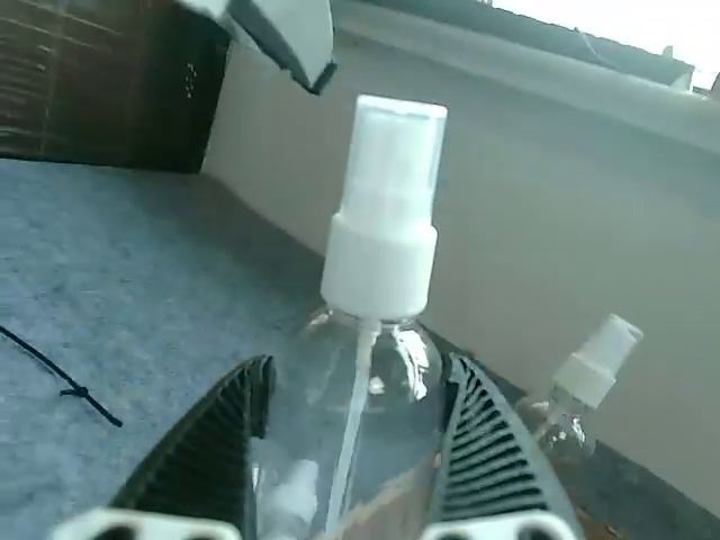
1. i need the depth for pixel [197, 69]
In cm, please. Round it.
It's about 63 cm away.
2. How far does pixel [63, 197] lie from the point of view of this shot? In cm, please. Round it.
Roughly 49 cm from the viewpoint.
3. How far back from the lens is pixel [653, 338]? In cm, please. Round it.
Looks like 38 cm.
4. Let me know the depth of pixel [506, 203]. In cm, please. Round it.
Approximately 44 cm.
